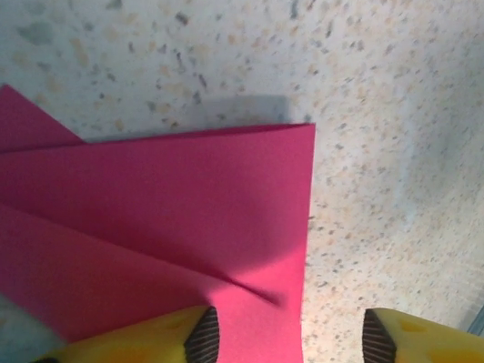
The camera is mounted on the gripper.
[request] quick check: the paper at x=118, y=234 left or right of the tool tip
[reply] Confirmed: left.
